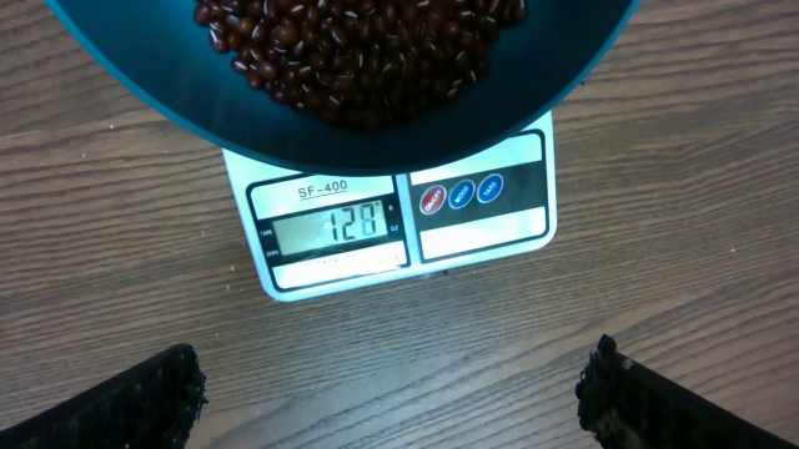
**How wide is the display at (347, 223) where the fingers would close on it?**
Approximately 1.8 cm.

**What is the real-world size of the display at (347, 223) at its longest?**
Approximately 5.1 cm.

**Quick one: the blue bowl at (142, 36) or the display at (347, 223), which is farther out from the camera?**
The display.

